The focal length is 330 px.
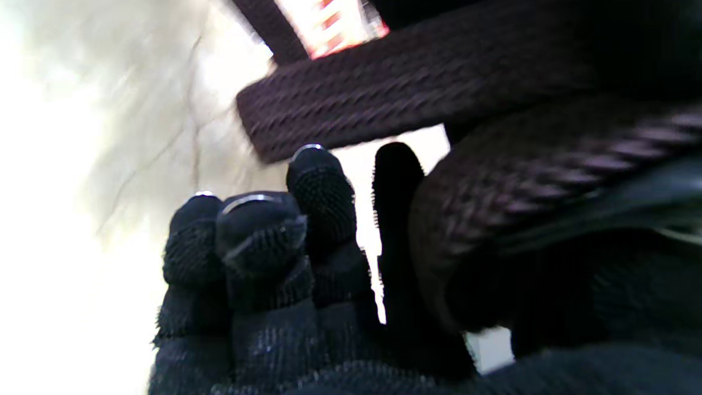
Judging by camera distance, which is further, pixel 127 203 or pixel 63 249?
pixel 127 203

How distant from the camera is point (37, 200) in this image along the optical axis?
122mm

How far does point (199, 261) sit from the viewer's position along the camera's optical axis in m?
0.086

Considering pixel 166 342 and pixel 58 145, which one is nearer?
pixel 166 342

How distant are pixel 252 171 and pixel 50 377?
13.9 cm

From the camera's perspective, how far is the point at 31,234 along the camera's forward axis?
11.8 cm

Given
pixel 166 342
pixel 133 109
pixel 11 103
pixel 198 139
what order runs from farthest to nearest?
pixel 198 139 → pixel 133 109 → pixel 11 103 → pixel 166 342

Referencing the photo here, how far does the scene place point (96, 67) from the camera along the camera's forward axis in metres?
0.153

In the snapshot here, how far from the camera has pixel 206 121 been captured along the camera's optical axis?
19.6 centimetres

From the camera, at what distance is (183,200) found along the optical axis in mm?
171

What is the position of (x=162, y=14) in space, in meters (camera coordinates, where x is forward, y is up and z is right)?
(0.192, 0.108, -0.112)

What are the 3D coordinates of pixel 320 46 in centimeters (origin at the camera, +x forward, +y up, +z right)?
(31.5, 14.4, -3.0)

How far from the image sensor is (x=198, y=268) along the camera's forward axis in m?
0.087

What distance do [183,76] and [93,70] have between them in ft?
0.155

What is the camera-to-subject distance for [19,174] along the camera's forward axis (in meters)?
0.120

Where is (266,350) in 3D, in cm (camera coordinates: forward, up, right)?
(7.7, -3.6, -2.0)

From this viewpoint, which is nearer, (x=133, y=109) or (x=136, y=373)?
(x=136, y=373)

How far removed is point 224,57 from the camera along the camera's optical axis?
0.224m

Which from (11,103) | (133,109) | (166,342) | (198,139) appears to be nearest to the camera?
(166,342)

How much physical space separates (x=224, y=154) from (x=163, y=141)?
3.7cm

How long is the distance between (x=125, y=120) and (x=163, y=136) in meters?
0.019

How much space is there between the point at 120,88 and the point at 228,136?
0.062 m

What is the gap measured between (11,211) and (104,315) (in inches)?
2.01
